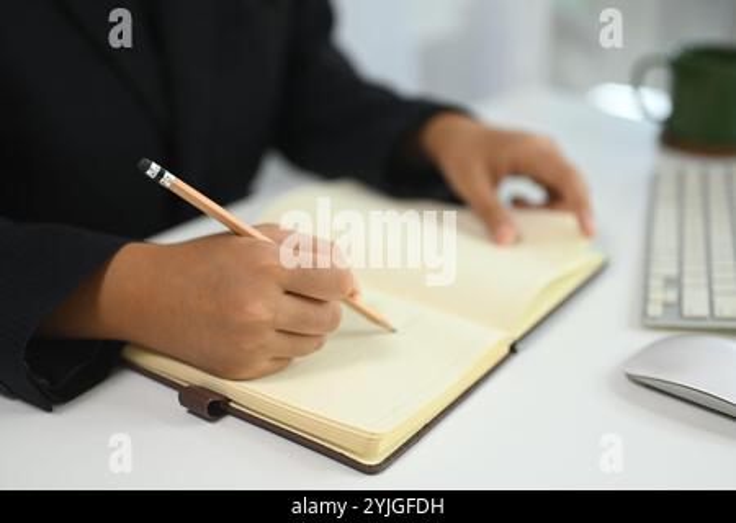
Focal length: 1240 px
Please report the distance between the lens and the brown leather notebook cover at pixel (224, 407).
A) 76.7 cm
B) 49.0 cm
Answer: A)
